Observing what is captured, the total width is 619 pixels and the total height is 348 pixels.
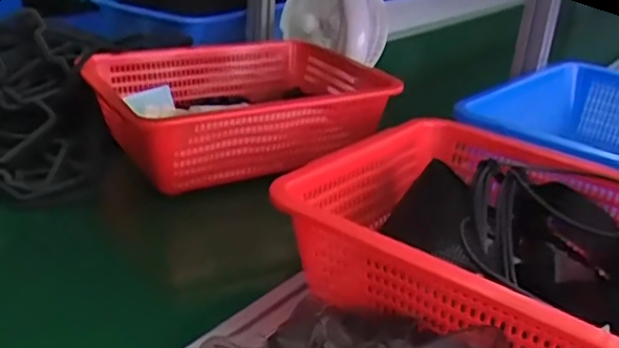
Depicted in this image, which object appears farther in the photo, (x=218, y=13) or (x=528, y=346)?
(x=218, y=13)

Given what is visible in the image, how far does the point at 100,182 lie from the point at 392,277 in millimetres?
453

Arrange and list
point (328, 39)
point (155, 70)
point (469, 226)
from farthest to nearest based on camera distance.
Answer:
point (328, 39) > point (155, 70) > point (469, 226)

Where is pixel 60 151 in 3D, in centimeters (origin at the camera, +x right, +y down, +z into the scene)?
(-32.4, -2.9, 84.6)

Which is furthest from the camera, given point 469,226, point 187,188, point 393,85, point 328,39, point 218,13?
point 218,13

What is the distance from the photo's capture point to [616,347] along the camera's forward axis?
1.302 ft

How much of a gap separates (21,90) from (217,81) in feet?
0.944

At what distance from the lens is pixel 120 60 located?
95.5 cm

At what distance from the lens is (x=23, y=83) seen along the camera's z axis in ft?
2.872

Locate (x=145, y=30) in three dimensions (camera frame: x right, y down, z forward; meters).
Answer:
(-0.329, -0.287, 1.303)

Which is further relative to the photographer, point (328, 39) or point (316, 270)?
point (328, 39)

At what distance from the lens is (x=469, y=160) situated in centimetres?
71.9

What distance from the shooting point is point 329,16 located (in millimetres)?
1135

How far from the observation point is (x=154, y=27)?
1.271 meters

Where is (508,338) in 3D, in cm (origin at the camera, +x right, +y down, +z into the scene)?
(14.2, 11.7, 46.5)

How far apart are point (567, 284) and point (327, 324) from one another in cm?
20.8

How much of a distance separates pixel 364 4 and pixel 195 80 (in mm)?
318

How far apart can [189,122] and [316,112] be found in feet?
0.535

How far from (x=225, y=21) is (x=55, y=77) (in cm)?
47.0

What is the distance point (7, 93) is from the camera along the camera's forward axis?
83.9cm

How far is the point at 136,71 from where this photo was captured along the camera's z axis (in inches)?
38.03

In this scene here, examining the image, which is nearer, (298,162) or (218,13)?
(298,162)

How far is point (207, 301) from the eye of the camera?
80.0 centimetres
